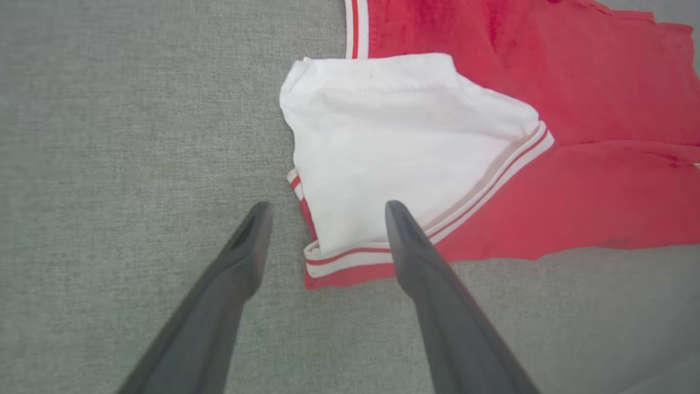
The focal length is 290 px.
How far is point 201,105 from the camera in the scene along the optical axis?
15.5cm

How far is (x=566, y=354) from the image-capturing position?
0.667ft

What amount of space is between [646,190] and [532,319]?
0.148 m

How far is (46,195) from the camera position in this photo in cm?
12.9

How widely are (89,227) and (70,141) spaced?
46 mm

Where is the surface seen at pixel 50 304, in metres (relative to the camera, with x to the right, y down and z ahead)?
(-0.140, 0.051, 0.123)

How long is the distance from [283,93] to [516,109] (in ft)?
0.438

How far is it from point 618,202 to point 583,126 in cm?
6.4

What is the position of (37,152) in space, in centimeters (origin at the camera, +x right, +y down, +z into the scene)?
(-15.7, -2.2, 13.0)

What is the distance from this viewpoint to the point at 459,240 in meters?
0.174

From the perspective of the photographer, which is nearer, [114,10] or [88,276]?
[88,276]

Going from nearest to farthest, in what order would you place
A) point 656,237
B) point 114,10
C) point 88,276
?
1. point 88,276
2. point 114,10
3. point 656,237

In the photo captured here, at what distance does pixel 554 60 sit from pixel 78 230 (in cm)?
34.6

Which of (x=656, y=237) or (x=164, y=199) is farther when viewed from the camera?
(x=656, y=237)

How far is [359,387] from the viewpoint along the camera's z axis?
0.160 meters

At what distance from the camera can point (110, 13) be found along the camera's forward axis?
15.2 centimetres

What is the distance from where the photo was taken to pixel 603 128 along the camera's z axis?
0.769ft

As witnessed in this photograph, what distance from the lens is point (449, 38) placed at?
0.196 meters

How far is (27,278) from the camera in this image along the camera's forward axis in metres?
0.122

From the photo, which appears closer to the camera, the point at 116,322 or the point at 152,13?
the point at 116,322

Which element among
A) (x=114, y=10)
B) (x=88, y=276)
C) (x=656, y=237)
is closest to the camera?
(x=88, y=276)

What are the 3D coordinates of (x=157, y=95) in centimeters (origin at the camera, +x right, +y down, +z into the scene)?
(-10.6, -5.6, 15.0)

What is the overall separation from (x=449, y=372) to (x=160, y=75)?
0.619 ft
